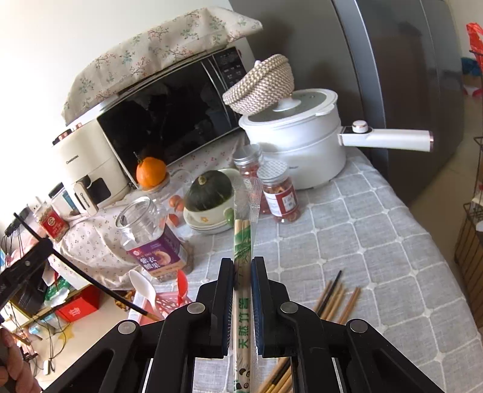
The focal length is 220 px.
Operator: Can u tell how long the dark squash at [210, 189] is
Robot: Approximately 11.7 centimetres.
